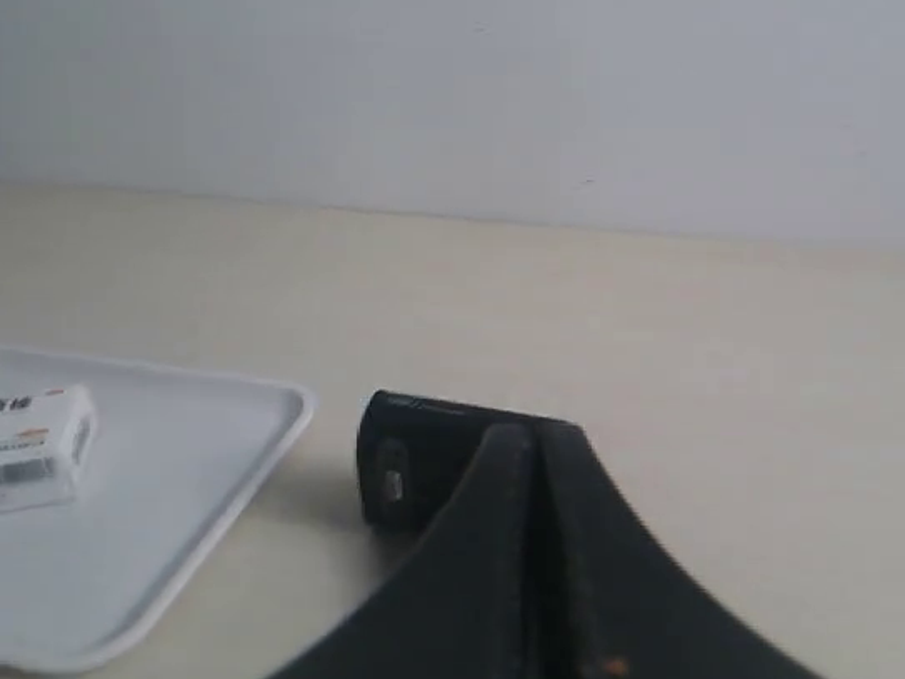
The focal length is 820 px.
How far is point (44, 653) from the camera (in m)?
0.339
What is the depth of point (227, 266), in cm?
64.9
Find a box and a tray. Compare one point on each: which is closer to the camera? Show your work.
Box: at (45, 429), depth: about 42.0 cm
Tray: at (94, 568), depth: about 38.0 cm
Depths: 38.0 < 42.0
Answer: tray
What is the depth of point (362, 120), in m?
0.701
